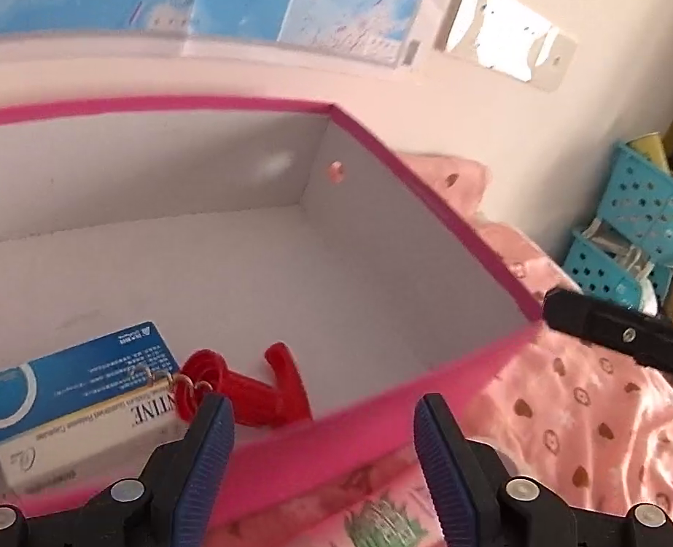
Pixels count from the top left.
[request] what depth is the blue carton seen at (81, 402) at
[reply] 177 mm
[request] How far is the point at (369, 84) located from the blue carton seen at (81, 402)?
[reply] 343 mm
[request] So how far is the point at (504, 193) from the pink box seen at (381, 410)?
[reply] 549 mm
